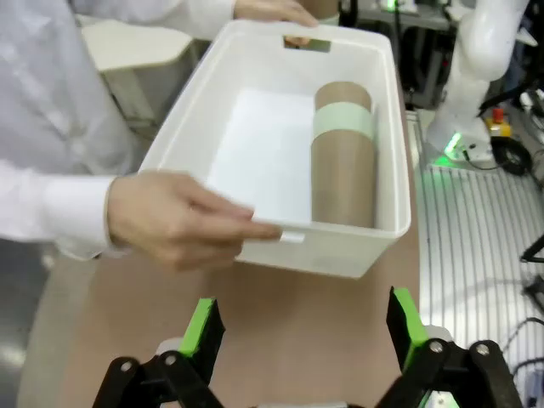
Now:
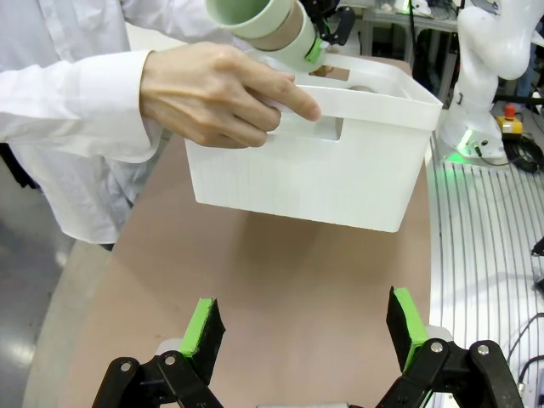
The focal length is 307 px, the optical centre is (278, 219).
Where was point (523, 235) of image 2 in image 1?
[511, 240]
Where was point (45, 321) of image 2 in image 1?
[33, 328]
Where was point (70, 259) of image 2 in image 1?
[56, 263]
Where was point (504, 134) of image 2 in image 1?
[492, 138]
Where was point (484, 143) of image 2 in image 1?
[471, 146]
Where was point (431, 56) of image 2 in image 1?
[416, 53]
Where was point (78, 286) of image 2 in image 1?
[64, 292]
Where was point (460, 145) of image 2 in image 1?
[447, 149]
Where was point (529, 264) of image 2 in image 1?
[517, 269]
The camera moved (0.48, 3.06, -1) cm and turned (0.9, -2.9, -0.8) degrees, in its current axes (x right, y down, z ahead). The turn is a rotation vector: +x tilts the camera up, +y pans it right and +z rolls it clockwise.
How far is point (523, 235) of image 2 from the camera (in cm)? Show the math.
Match in image 1: (511, 240)
Lens distortion: too large to triangulate
Depth ≈ 63.1 cm
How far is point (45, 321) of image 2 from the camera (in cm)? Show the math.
Match in image 1: (33, 328)
Lens distortion: too large to triangulate
Depth ≈ 139.9 cm
